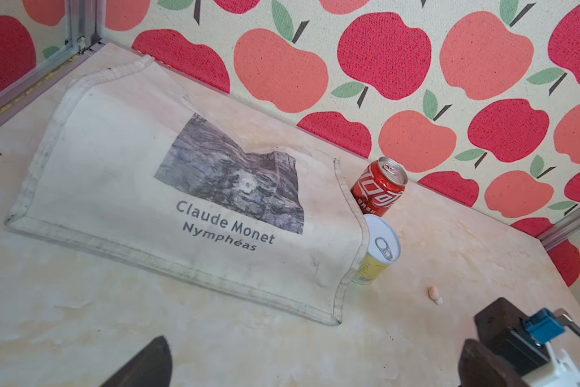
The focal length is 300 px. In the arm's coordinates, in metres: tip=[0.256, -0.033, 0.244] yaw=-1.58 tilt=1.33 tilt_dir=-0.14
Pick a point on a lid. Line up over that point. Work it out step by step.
Lid: pixel (384, 247)
Where the gripper would land: below the picture
Gap right in the picture ≈ 0.201 m
Gap up in the picture ≈ 0.215 m
Picture right, in the arm's axes = (cos(yaw), sin(yaw)) = (cos(-1.58), sin(-1.58)) = (-0.009, -1.000)
Picture up, in the arm's axes = (-sin(yaw), cos(yaw)) = (1.000, -0.009)
Move = gap right * picture right + gap up * picture up = 0.201 * (-0.009, -1.000) + 0.215 * (1.000, -0.009) = (0.213, -0.203) m
New position = tip + move = (0.256, -0.033) + (0.213, -0.203) = (0.469, -0.236) m
Distance to move = sqrt(0.213^2 + (-0.203)^2) = 0.294 m
Lined up already (within 0.02 m)? 0.294 >= 0.02, so no
